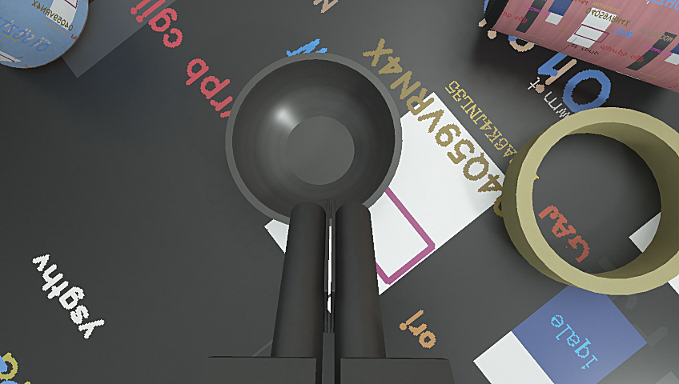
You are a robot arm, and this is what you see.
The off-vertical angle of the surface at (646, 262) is 0°.
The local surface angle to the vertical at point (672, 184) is 0°.
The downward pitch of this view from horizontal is 84°.
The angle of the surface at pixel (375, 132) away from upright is 45°.
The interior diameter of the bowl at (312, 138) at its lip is 8.0 cm.
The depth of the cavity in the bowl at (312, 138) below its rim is 3.1 cm.
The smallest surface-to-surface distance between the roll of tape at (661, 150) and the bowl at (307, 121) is 5.9 cm.
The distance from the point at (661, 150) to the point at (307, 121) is 18.2 cm.
